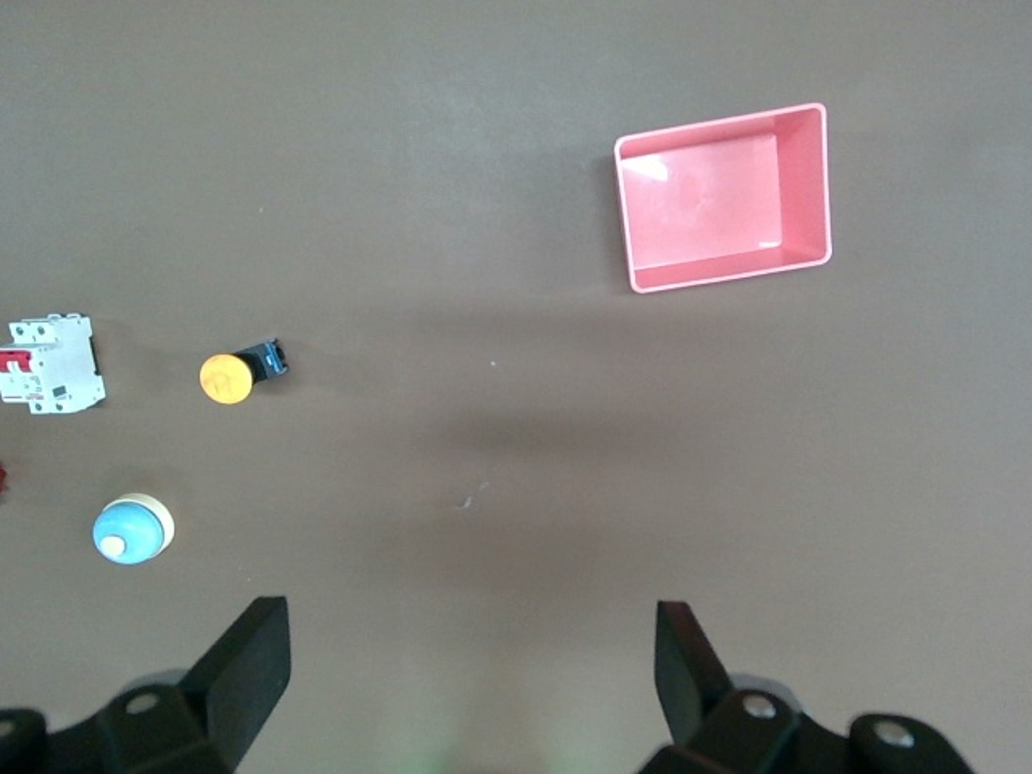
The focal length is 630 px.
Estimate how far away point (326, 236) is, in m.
0.52
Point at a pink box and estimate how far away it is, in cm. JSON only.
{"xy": [723, 271], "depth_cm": 47.6}
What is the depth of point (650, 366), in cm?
54.1
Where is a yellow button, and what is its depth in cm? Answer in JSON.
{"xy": [226, 376], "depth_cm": 47.2}
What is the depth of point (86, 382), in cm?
53.6
